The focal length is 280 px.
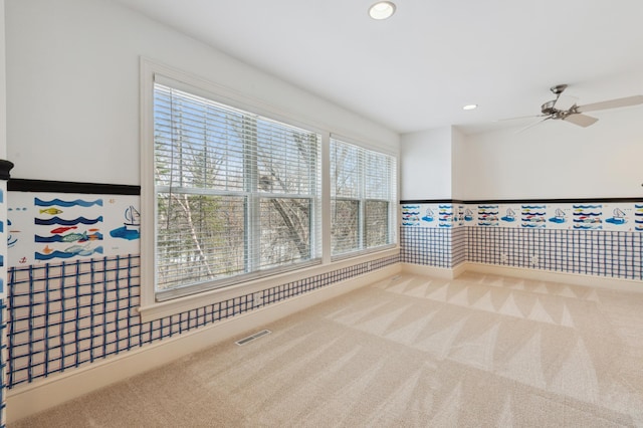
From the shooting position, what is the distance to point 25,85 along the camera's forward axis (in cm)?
155

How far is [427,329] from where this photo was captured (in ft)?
8.78

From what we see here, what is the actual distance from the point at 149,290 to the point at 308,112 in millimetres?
2391

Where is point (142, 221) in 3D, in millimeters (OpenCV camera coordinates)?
(-1263, 53, 1956)

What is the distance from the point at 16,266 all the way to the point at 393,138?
15.4 ft

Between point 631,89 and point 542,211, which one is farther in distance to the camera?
point 542,211

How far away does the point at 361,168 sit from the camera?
13.7ft

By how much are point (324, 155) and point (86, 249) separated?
2.46m

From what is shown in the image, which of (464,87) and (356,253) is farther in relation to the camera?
(356,253)

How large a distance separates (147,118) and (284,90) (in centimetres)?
143

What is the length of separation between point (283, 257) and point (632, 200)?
4831 mm

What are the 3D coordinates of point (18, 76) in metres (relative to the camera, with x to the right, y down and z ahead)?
(-1.67, -0.76, 1.53)

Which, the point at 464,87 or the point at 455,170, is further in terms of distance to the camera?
the point at 455,170

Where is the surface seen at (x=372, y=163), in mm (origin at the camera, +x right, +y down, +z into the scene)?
(811, -811, 4438)

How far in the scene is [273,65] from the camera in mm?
2635

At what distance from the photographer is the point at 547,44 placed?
2271mm

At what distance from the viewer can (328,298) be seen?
3488 mm

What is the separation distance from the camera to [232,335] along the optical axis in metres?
2.48

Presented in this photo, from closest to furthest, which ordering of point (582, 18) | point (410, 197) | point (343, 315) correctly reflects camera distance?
1. point (582, 18)
2. point (343, 315)
3. point (410, 197)

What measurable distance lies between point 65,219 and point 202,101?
1.28 metres

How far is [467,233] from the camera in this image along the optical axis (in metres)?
5.17

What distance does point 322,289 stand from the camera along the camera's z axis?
11.2 ft

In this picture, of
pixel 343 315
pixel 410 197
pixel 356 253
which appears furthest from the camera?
pixel 410 197
